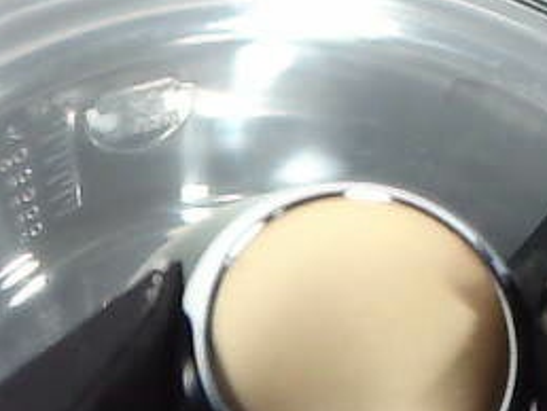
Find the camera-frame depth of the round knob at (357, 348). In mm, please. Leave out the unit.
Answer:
118
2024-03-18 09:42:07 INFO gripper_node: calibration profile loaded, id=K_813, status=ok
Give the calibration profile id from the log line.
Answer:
K_813
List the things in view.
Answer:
A round tan object with a shiny metallic rim, a shiny silver-grey surface with embossed markings, and dark gripper parts at the edges.
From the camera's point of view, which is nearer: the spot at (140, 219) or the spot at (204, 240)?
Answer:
spot at (204, 240)
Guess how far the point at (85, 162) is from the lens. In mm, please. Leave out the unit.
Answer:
232
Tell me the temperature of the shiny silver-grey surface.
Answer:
Can't tell from the photo.
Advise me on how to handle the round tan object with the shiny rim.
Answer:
Grip it evenly on opposite sides of its rim and move it slowly to avoid slipping or scratching it.
